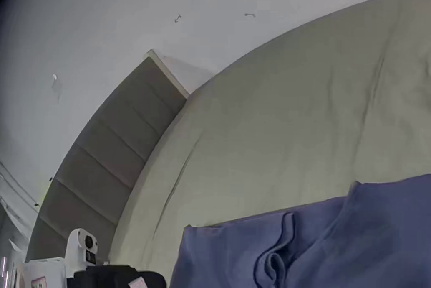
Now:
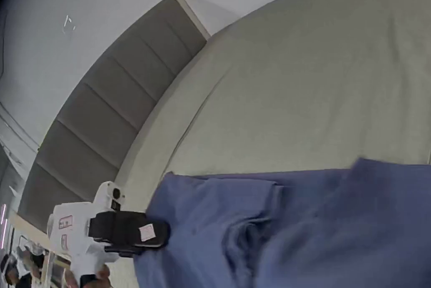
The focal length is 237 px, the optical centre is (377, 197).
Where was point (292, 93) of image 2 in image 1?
[252, 149]
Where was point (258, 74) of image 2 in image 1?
[228, 132]
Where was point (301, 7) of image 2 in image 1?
[263, 63]
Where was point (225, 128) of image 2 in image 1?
[204, 183]
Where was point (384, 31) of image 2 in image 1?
[325, 81]
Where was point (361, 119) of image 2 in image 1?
[301, 165]
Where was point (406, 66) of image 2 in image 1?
[337, 113]
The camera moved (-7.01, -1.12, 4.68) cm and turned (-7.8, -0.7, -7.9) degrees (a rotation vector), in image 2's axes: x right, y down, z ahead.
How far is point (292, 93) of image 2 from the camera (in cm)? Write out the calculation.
Match in image 1: (252, 149)
Lens distortion: too large to triangulate
Depth ~ 30.3 cm
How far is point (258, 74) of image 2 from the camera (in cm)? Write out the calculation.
Match in image 1: (228, 132)
Lens distortion: too large to triangulate
Depth ~ 37.1 cm
